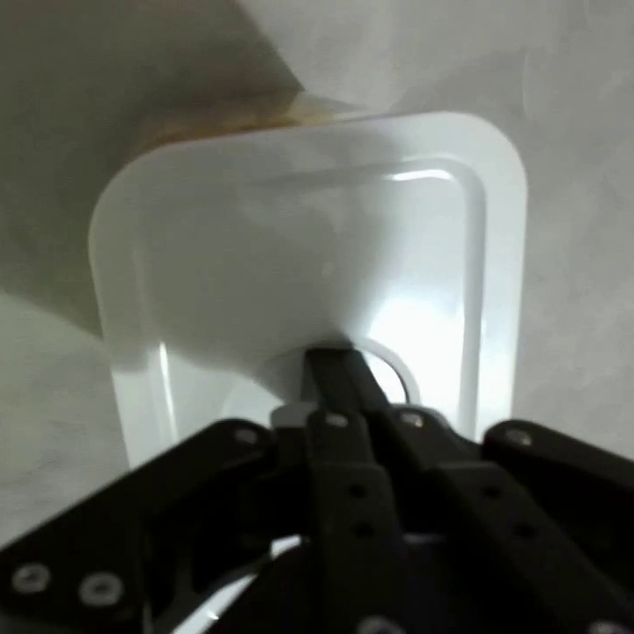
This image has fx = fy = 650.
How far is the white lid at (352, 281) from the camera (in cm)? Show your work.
Real size ≈ 10.7 cm
Endpoints: (97, 297), (522, 271)
Apparent size = √((522 − 97)² + (297 − 271)²) = 426 px
Depth = focal length × real size / apparent size = 650 × 10.7 / 426 = 16.3 cm
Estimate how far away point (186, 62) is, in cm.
28.6
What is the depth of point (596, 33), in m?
0.301
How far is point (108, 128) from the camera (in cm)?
29.3
